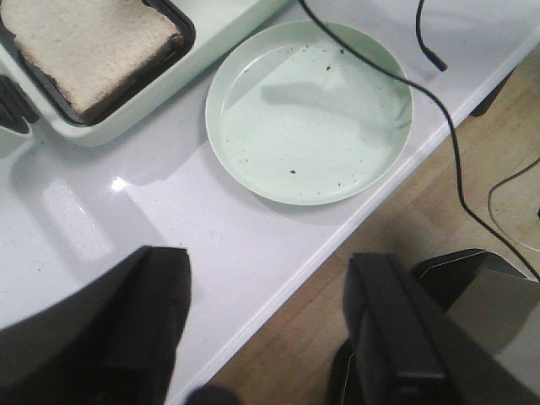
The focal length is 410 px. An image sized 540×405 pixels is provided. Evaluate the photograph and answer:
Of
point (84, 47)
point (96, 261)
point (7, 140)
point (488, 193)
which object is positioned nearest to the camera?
point (7, 140)

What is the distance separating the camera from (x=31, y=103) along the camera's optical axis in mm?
361

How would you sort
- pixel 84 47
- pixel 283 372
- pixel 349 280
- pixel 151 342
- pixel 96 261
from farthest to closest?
pixel 283 372, pixel 96 261, pixel 84 47, pixel 349 280, pixel 151 342

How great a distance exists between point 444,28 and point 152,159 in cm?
31.0

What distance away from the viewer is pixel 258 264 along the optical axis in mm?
350

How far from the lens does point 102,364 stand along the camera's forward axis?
0.074 meters

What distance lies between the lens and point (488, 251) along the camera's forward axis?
0.981m

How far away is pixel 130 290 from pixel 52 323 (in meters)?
0.021

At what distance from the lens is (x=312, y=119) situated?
1.259ft

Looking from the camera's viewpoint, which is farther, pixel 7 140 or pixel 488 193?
pixel 488 193

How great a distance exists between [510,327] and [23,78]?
718 millimetres

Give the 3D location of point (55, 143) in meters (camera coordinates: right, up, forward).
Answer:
(-0.209, 0.039, 0.404)

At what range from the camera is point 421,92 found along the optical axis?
38.7 centimetres

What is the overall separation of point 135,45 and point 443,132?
0.274m

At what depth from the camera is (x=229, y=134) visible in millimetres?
386

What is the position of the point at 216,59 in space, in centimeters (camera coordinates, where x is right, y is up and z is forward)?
(-5.1, 11.6, 38.8)

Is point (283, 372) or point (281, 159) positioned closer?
point (281, 159)

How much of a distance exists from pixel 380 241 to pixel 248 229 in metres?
0.825

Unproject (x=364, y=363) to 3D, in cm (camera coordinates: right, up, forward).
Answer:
(2.1, -4.0, 9.3)

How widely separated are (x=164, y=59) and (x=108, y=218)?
0.151m

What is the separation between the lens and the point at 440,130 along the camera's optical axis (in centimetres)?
37.4

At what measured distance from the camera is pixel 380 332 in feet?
0.271
